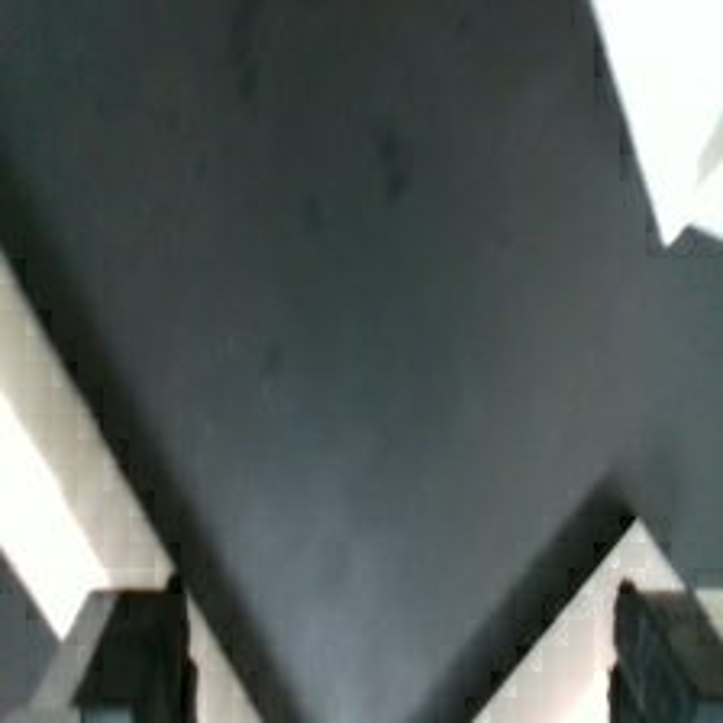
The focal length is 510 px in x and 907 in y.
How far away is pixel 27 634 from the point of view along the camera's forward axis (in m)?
0.21

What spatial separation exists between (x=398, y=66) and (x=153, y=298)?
100 mm

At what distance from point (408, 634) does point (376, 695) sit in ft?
0.07

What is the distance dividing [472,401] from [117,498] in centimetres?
13.4

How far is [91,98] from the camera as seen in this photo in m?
0.18

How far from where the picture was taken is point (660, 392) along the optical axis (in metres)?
0.20

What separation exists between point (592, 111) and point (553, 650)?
121 millimetres

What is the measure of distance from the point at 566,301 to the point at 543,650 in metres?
0.08

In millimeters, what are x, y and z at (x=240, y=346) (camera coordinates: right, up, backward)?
(-47, 2, -191)

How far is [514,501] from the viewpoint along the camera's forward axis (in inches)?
8.12

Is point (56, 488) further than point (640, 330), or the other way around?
point (640, 330)

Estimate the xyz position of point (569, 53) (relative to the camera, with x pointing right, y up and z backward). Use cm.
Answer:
(7.1, 5.9, -17.9)

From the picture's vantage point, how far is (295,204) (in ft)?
0.60

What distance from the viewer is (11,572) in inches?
7.95

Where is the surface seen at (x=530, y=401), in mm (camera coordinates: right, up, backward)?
(64, -10, -199)

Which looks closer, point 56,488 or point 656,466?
point 56,488

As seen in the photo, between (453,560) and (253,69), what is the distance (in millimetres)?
131

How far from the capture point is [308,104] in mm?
178

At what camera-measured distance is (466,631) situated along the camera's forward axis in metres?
0.21

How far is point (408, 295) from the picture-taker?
0.19 meters

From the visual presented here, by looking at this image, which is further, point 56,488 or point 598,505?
point 598,505
